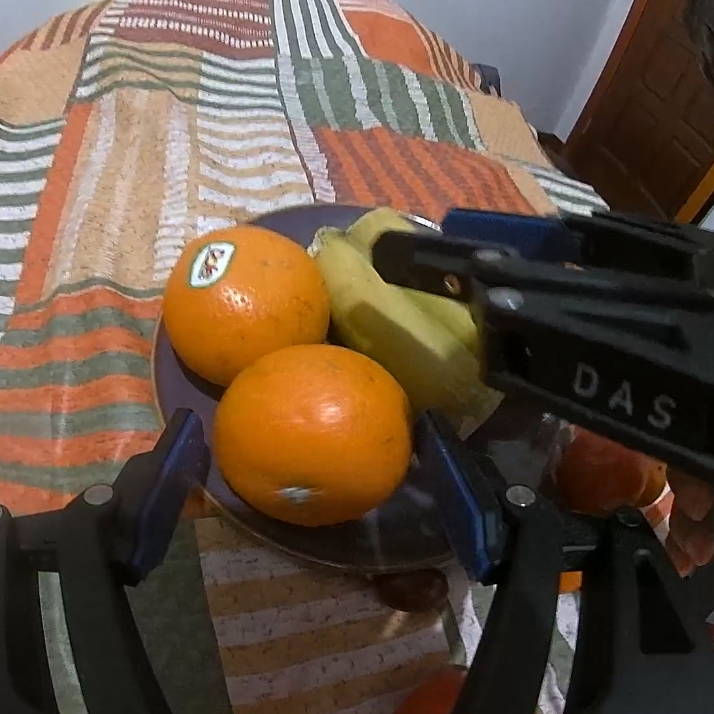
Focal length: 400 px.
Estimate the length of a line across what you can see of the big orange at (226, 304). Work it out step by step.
True size ≈ 6.1 cm
Edge pixels: (167, 332), (314, 264)
Size in the image = sqrt((314 - 167)^2 + (332 - 264)^2) = 162 px
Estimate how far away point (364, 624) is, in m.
0.113
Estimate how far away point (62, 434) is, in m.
0.141
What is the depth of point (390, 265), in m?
0.127
